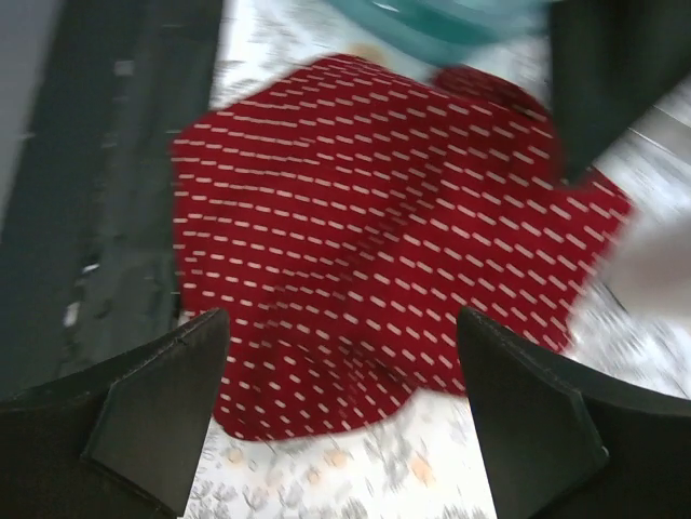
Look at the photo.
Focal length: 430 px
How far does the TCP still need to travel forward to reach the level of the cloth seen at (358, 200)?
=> 137 mm.
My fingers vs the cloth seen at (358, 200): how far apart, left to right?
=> Right by 10 mm.
